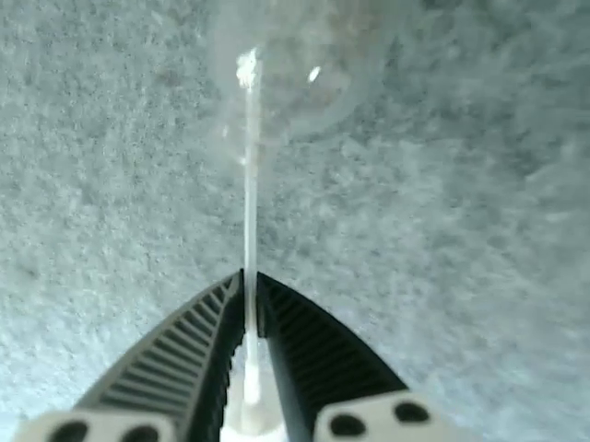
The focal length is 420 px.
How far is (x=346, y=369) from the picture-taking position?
0.089 meters

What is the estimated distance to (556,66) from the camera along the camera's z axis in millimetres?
146

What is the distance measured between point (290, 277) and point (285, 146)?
0.228 feet

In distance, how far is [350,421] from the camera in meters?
0.072

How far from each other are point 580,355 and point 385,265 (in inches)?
3.47

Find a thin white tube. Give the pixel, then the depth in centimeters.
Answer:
(250,184), 21.0 centimeters

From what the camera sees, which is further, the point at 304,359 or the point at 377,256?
the point at 377,256

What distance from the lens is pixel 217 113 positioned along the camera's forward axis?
0.670ft

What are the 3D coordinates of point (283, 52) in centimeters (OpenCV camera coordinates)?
(-0.5, -7.4, 18.1)

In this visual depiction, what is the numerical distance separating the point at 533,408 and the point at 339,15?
19.4 centimetres

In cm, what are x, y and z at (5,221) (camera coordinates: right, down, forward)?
(-21.1, -0.1, 30.4)

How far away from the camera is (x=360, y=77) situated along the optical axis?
0.564 ft

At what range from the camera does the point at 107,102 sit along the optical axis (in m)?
0.230

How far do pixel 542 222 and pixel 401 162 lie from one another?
0.059m

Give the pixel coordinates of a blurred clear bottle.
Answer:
(293, 69)

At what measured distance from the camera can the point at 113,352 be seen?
30.7 centimetres

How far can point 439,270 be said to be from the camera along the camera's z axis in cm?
18.7

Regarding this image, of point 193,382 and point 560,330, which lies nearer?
point 193,382

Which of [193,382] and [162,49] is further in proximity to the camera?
[162,49]
